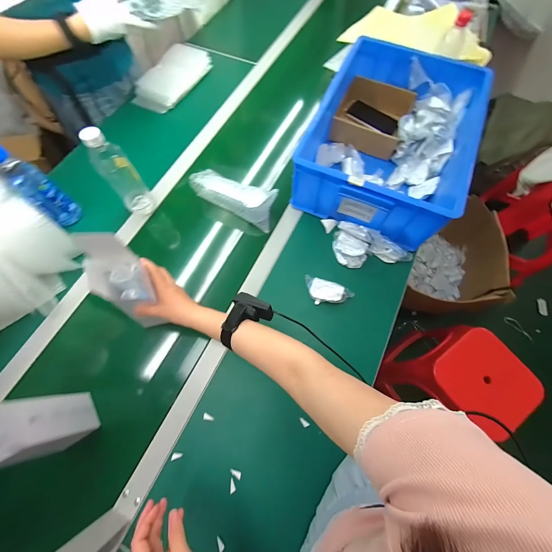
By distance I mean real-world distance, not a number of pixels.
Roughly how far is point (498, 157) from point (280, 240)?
4.509ft

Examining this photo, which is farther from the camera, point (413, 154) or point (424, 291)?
point (424, 291)

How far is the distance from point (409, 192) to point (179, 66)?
811 mm

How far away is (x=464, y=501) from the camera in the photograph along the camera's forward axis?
0.487 feet

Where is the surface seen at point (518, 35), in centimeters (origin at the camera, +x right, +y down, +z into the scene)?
(97.4, -96.7, 105.6)

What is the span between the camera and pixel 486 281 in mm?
1046

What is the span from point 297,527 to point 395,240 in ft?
1.974

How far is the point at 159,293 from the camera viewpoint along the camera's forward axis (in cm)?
45.6

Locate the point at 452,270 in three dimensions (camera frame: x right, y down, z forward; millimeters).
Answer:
(835, -26, 1240)

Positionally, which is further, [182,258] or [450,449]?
[182,258]

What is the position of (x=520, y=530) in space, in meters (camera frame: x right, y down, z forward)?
(0.121, 0.125, 0.129)

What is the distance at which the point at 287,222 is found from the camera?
2.164 feet

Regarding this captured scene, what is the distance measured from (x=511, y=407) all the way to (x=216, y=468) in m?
0.898

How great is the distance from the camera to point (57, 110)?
734 mm

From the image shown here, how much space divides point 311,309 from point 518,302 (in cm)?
138.2

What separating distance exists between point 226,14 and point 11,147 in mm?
966

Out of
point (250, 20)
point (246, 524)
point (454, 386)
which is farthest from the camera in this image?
point (250, 20)

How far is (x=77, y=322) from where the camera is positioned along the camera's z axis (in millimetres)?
636

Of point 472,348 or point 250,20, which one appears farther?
point 250,20

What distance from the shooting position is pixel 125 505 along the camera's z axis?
1.468ft

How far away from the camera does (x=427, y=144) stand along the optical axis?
0.683 metres

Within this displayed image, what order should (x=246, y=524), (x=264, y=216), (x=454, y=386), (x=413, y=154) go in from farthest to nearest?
(x=454, y=386) → (x=413, y=154) → (x=264, y=216) → (x=246, y=524)

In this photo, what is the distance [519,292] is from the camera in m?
1.364
